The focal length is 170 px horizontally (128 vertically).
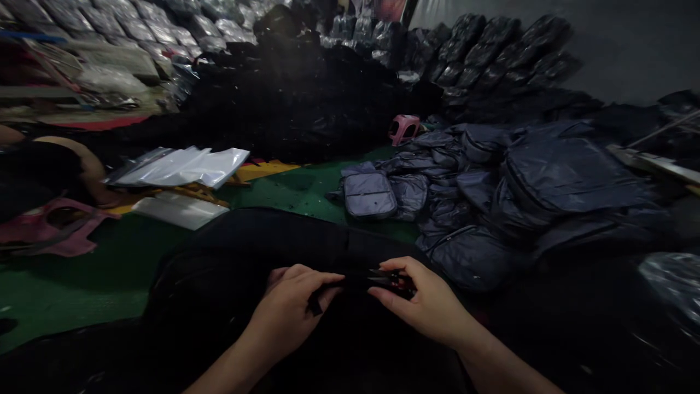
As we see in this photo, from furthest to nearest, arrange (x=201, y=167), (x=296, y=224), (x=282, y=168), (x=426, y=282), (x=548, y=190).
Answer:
(x=282, y=168)
(x=201, y=167)
(x=548, y=190)
(x=296, y=224)
(x=426, y=282)

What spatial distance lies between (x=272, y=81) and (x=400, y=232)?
1.888 metres

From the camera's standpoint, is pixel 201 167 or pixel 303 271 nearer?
pixel 303 271

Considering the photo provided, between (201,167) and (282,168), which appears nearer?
(201,167)

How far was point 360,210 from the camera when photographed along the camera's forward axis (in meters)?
1.122

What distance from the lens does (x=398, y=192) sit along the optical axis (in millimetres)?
1308

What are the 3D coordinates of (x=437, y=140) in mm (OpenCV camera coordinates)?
(695, -655, 1457)

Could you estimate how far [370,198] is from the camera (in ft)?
3.975

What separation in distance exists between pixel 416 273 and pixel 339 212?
106.2 centimetres

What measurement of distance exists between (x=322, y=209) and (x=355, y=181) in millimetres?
369

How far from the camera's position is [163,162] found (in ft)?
3.242

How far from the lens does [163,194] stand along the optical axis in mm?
1121

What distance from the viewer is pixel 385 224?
3.909 ft

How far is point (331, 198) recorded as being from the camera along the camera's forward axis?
1.313 metres

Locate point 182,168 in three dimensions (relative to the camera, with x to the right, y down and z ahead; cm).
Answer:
(-95.6, -22.8, 95.5)

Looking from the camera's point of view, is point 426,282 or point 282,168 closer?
point 426,282

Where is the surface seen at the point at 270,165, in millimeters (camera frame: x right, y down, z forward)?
(-778, -406, 1595)

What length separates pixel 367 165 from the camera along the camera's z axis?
5.216ft

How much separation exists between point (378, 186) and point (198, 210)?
1.144 metres

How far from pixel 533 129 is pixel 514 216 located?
616 mm

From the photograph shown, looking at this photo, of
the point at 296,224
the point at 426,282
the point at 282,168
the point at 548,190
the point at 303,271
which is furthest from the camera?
the point at 282,168

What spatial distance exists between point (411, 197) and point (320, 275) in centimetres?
109.8

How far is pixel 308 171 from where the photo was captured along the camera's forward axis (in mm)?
1646
